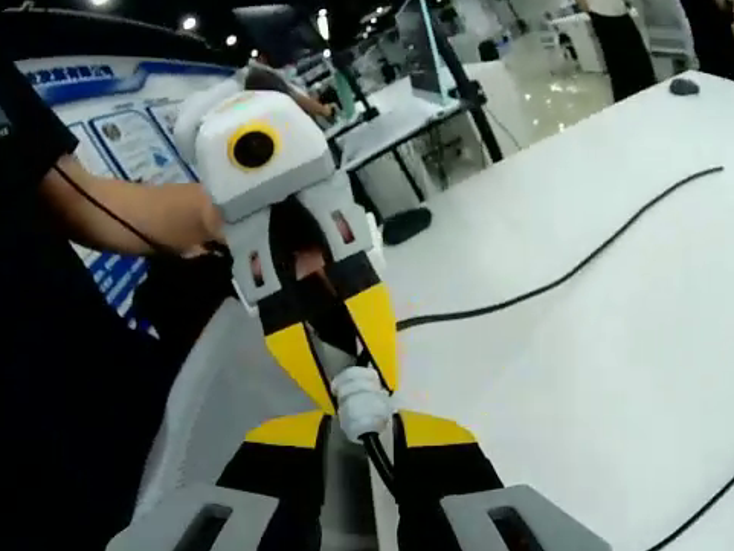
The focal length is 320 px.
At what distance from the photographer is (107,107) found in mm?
1403

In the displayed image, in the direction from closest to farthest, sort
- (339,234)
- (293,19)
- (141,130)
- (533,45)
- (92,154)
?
(339,234) → (293,19) → (92,154) → (141,130) → (533,45)

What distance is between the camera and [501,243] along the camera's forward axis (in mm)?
423

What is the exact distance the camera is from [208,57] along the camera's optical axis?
2.891 meters

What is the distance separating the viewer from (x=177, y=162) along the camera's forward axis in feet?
6.491

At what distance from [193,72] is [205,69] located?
13.86 inches

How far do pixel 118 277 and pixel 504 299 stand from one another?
160.5cm

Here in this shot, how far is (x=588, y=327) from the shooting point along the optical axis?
261 millimetres

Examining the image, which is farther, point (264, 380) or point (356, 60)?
point (356, 60)

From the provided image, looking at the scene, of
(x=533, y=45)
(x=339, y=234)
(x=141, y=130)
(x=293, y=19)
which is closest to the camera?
(x=339, y=234)

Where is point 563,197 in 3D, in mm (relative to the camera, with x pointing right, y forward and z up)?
(303, 418, 114)

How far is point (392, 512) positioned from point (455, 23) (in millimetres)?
6014

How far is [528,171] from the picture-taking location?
51.8 centimetres

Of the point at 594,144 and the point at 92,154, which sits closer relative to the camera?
the point at 594,144

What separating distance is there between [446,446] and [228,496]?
0.059m

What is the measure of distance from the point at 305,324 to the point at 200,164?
0.332 feet

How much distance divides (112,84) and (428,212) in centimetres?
246.0

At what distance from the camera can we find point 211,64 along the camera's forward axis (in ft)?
9.774

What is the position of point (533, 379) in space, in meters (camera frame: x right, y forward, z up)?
(0.154, 0.260, -0.097)

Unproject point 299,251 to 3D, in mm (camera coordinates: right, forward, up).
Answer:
(-44, 210, 16)

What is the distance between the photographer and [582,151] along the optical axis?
47.2 cm

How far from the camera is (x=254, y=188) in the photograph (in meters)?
0.167

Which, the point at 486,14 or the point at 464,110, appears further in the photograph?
the point at 486,14
